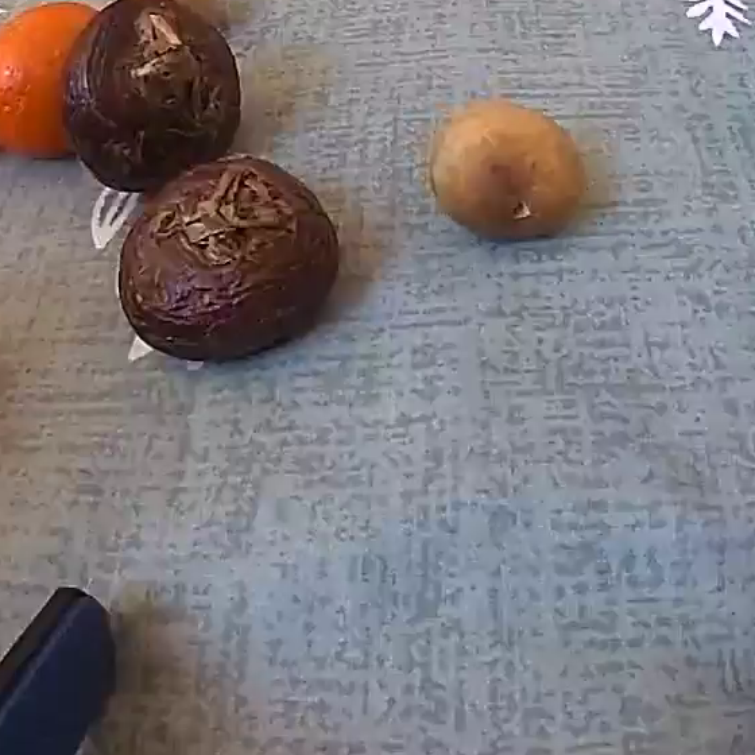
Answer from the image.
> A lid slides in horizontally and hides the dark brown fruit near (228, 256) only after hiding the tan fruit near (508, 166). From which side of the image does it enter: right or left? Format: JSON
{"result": "right"}
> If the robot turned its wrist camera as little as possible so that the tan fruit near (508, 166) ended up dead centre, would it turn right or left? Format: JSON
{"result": "right"}
